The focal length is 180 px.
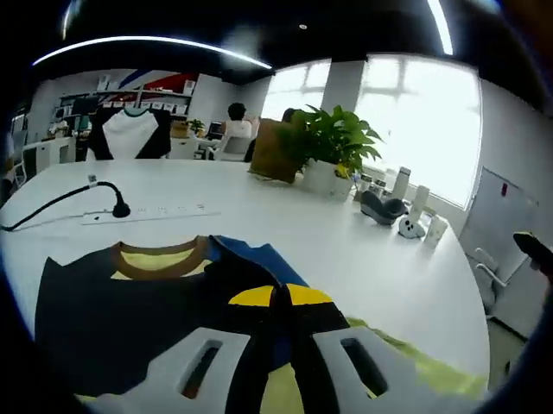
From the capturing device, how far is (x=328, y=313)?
0.232 ft

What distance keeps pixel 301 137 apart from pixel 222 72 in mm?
5050

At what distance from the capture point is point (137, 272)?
5.56 inches

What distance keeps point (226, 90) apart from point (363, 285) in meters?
5.610

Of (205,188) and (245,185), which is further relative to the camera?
(245,185)

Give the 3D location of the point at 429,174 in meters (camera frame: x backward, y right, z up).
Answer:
(-1.538, 1.668, 0.338)

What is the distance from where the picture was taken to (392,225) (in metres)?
0.536

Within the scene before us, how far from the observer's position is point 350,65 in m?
2.054

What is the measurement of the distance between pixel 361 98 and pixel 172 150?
2800 millimetres

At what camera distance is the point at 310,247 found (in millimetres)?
301

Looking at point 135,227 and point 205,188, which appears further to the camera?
point 205,188

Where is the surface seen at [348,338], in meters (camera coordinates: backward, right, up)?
(-0.051, 0.025, -0.050)

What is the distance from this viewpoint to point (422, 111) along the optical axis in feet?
4.811

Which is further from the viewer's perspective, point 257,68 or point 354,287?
point 257,68

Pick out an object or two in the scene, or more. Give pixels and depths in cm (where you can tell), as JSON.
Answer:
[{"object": "potted plant", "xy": [333, 142], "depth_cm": 60.1}, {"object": "yellow-green template", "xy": [423, 366]}, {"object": "dark garment", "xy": [130, 319]}, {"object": "white table", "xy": [363, 250], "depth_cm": 32.8}]

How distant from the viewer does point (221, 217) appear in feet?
1.083

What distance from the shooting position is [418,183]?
5.444ft

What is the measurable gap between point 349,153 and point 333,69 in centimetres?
267.9
